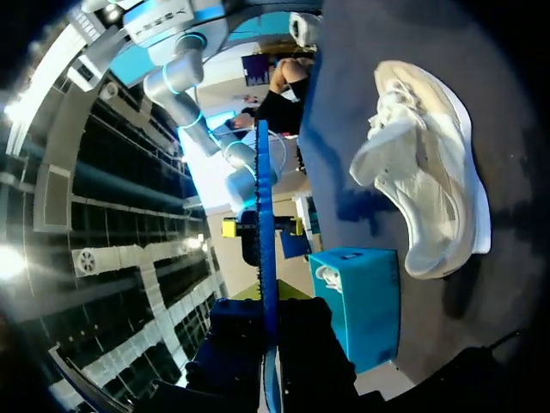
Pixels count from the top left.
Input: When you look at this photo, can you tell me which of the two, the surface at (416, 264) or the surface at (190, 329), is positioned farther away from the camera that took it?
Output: The surface at (190, 329).
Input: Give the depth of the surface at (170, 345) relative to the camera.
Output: 3.77 meters.
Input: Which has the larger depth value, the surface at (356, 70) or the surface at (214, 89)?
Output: The surface at (214, 89).
